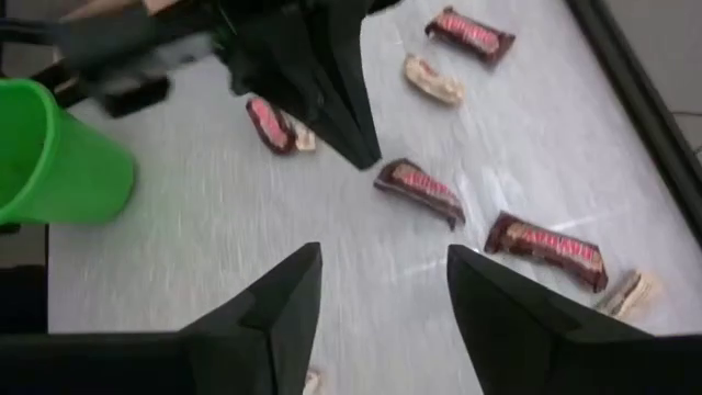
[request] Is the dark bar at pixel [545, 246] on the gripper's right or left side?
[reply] right
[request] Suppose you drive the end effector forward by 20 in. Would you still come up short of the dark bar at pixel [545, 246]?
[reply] no
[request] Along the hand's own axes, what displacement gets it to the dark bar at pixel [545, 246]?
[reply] right 6.1 in, down 3.5 in and forward 6.9 in
